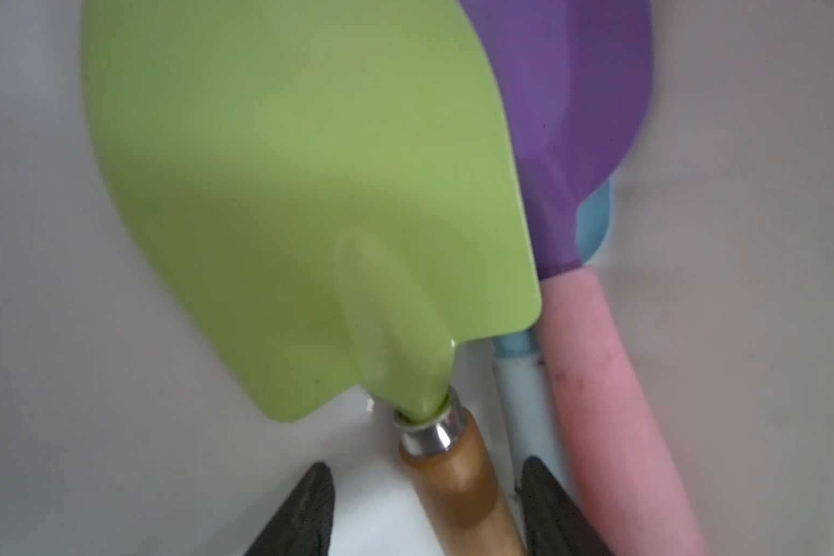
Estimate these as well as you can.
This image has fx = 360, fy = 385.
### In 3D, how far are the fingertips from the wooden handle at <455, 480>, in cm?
About 0.8cm.

